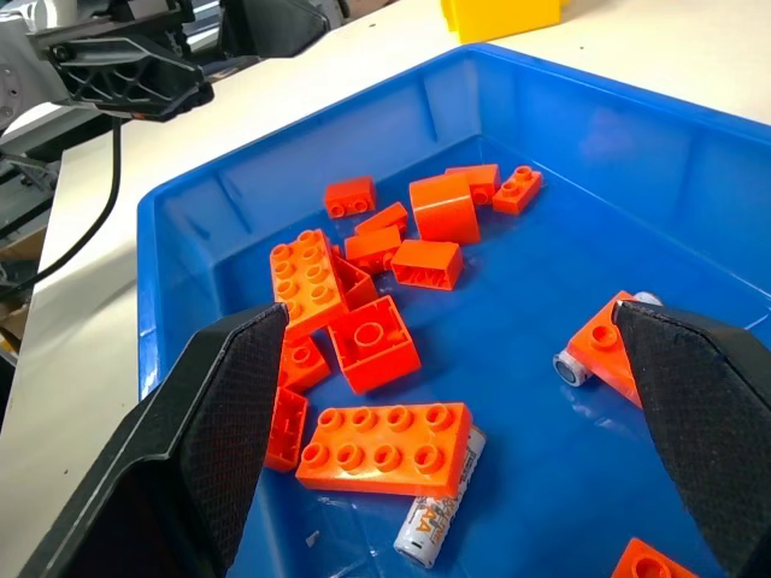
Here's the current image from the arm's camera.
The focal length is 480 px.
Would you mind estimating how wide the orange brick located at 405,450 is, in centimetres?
Approximately 2.9 centimeters
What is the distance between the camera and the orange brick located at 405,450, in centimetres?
Approximately 16.0 centimeters
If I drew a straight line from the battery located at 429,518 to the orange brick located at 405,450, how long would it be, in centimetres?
Approximately 2.2 centimeters
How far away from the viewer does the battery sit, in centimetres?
Approximately 14.8 centimeters
